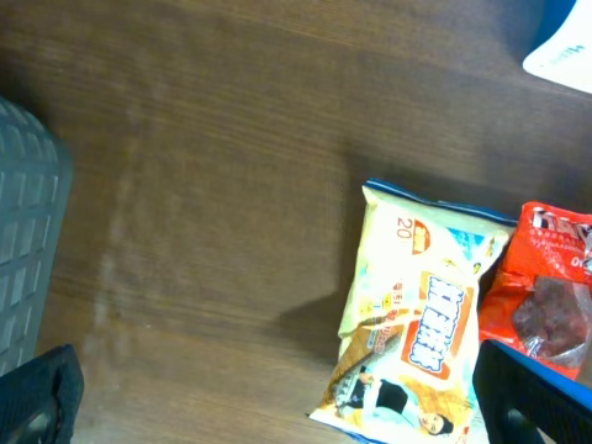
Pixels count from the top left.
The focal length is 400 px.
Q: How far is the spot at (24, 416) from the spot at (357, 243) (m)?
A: 0.303 m.
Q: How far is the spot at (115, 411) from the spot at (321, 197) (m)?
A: 0.273 m.
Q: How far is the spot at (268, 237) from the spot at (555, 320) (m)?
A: 0.243 m.
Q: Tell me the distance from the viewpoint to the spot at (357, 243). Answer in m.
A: 0.357 m.
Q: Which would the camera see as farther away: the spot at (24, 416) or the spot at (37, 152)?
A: The spot at (37, 152).
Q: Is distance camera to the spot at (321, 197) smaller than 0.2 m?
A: No.
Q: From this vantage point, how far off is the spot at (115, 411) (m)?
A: 0.362 m.
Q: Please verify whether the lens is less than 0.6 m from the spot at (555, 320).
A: Yes.
